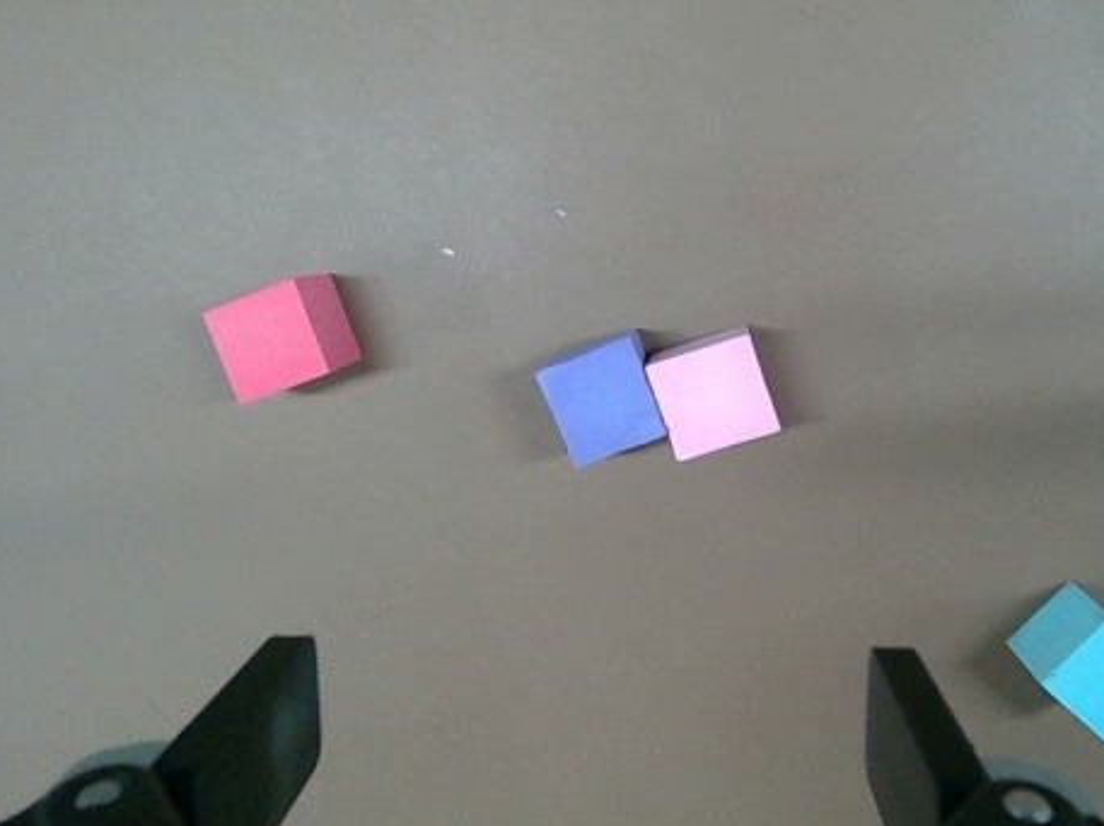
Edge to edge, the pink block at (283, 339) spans 7.6 centimetres.
